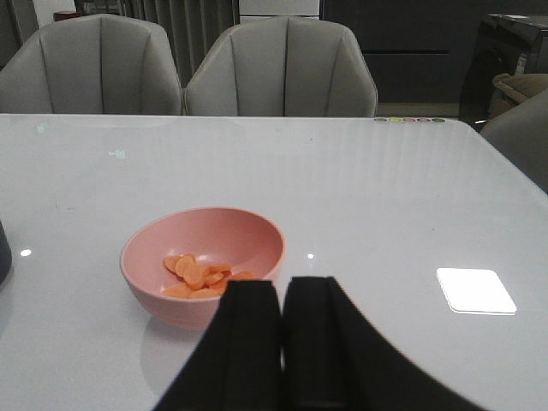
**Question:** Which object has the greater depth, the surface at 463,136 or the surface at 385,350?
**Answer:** The surface at 463,136.

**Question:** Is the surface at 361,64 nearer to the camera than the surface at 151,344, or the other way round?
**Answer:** The surface at 151,344.

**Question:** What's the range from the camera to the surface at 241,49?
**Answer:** 104.0 centimetres.

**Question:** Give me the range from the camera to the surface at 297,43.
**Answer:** 103.5 centimetres.

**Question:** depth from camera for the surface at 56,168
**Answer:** 63.3 centimetres.

